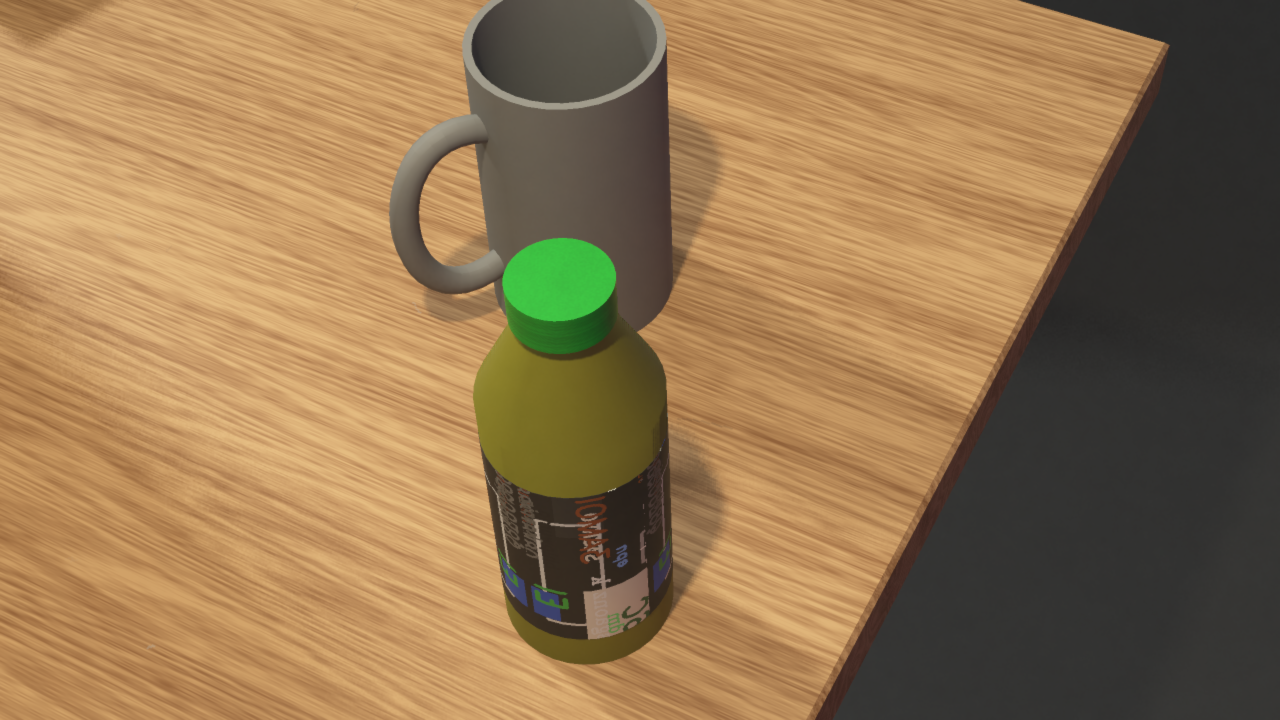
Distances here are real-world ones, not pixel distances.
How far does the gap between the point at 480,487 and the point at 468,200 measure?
5.51 inches

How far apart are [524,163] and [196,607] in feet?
0.590

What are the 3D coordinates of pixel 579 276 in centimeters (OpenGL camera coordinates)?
(-1.6, 2.2, -48.6)

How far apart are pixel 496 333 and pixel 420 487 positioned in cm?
7.3

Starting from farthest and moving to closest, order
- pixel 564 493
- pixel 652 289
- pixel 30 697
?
pixel 652 289 > pixel 30 697 > pixel 564 493

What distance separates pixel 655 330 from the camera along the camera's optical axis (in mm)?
671

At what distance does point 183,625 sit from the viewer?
0.595m

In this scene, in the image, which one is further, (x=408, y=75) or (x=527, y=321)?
(x=408, y=75)

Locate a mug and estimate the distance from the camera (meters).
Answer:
(557, 147), 0.593 meters

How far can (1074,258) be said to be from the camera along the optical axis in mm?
1895

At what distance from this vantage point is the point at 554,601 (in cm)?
55.5

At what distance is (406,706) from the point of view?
1.881 feet

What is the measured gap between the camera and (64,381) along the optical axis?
664 mm

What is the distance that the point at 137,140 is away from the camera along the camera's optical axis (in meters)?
0.747

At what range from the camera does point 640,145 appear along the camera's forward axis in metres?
0.606

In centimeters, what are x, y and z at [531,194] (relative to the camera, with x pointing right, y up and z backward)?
(-3.6, 5.5, -61.2)

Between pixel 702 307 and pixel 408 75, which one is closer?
pixel 702 307

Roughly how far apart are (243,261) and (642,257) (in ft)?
0.531
